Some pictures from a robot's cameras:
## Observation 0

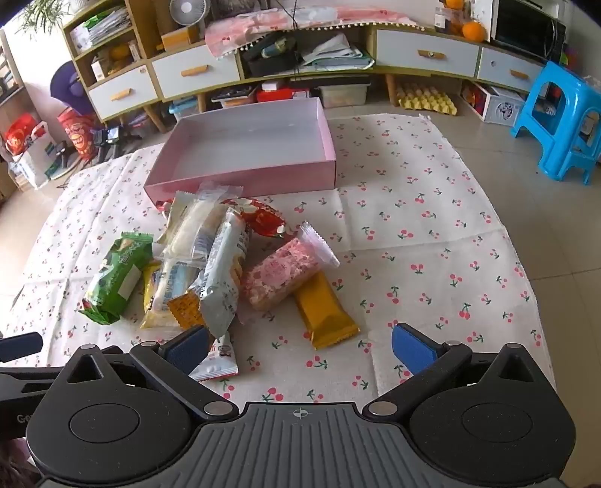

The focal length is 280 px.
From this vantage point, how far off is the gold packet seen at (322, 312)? 24 cm.
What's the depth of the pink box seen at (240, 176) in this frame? 31 cm.
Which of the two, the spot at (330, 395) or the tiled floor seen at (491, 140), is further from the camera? The tiled floor seen at (491, 140).
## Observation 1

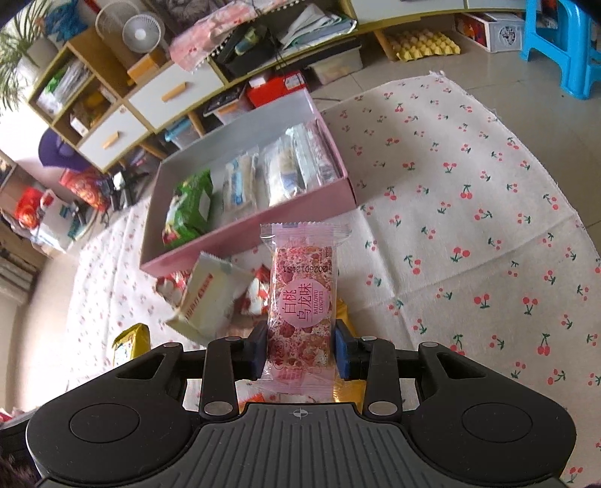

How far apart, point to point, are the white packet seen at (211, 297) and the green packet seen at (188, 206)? 11 cm.
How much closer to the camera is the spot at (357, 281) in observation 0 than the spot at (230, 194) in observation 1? 4 cm.
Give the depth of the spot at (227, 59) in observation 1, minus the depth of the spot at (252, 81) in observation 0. -18 cm.
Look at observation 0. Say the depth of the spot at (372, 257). 28 cm.
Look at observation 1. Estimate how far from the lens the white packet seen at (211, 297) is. 25 cm.
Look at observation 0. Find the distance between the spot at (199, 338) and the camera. 11 cm.
